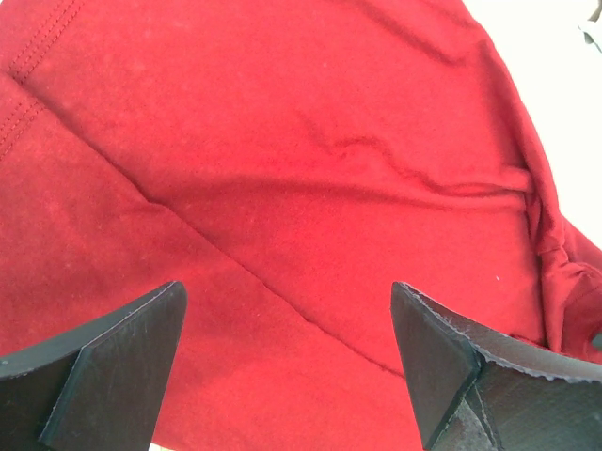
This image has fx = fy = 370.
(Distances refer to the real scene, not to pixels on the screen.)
measured distance the spot at (x=223, y=405) to the spot at (x=299, y=431) ... 6.4 cm
3D dist the cloth @ (x=309, y=169) to the spot at (x=102, y=305) ... 14.7 cm
distant one of the spot at (x=24, y=66), the cloth @ (x=309, y=169) ... The cloth @ (x=309, y=169)
the spot at (x=299, y=431) depth (from camera) ... 26.6 cm
the spot at (x=223, y=405) range from camera ... 24.1 cm
